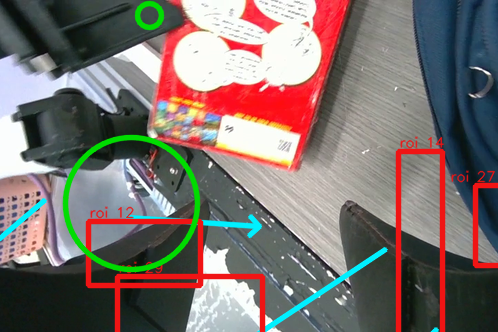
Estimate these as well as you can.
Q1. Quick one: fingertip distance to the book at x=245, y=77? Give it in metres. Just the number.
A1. 0.134

